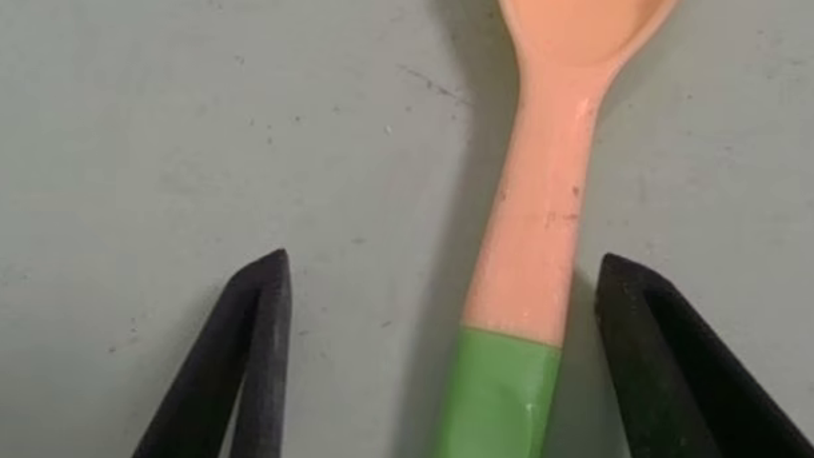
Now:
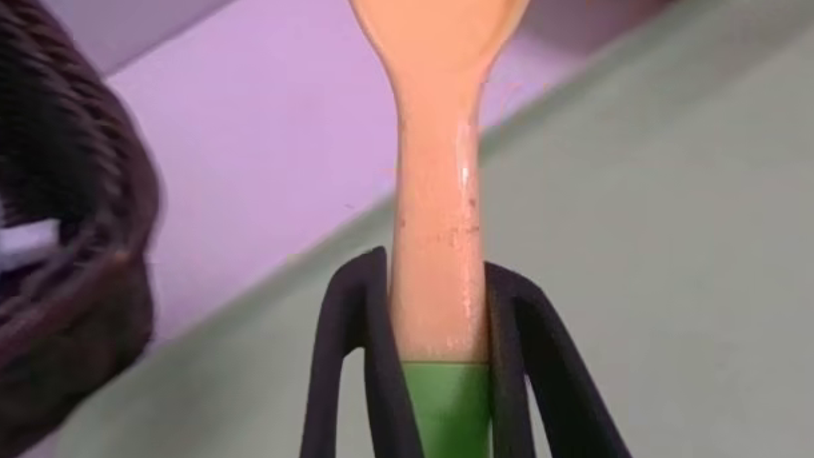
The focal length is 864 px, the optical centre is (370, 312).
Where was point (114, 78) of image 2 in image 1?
out of view
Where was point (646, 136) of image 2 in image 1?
out of view
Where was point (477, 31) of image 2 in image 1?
moved
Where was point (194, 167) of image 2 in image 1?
out of view
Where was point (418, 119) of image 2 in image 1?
moved
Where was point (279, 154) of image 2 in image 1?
out of view
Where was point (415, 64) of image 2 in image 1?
moved
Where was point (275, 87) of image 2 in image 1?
out of view
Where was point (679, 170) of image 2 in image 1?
out of view
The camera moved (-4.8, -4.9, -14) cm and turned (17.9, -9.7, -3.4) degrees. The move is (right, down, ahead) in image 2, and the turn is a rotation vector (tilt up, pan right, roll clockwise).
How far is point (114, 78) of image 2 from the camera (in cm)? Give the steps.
In image 1: out of view, so can't triangulate
Depth ≈ 42.5 cm
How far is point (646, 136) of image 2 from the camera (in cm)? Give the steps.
In image 1: out of view, so can't triangulate
Depth ≈ 34.2 cm
